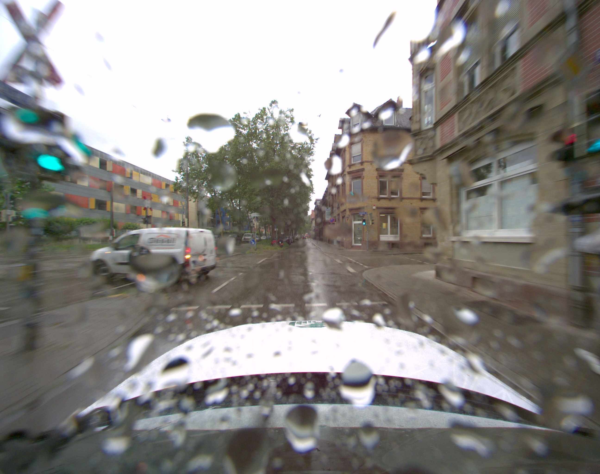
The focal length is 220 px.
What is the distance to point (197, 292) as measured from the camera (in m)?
7.08

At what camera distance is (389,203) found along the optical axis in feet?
68.9

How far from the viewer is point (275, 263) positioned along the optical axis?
2739 cm

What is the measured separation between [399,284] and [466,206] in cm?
276

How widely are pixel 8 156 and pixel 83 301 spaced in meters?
3.50

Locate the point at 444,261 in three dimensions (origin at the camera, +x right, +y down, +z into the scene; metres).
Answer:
(4.09, 0.74, 6.53)

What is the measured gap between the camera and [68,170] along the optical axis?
3.09m

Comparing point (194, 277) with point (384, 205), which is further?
point (384, 205)

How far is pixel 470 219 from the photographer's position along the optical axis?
6.12 metres

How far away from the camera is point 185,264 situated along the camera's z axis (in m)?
7.04

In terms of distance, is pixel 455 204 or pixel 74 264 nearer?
pixel 455 204

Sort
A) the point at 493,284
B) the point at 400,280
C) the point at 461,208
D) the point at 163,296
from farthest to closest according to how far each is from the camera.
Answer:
the point at 400,280, the point at 461,208, the point at 163,296, the point at 493,284

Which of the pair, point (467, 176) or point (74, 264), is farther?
point (74, 264)

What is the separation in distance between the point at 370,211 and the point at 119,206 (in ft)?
118

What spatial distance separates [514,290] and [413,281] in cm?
251

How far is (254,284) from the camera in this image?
78.9ft

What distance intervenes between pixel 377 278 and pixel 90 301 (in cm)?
785

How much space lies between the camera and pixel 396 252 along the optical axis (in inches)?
732

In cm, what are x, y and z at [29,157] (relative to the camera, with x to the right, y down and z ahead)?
(-354, -99, 290)

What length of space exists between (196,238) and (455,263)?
25.2 ft

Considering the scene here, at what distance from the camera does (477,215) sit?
5769mm

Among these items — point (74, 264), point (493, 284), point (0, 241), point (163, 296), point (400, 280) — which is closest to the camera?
point (493, 284)

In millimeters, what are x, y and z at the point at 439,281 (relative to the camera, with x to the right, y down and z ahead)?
(3916, 1310, 6499)
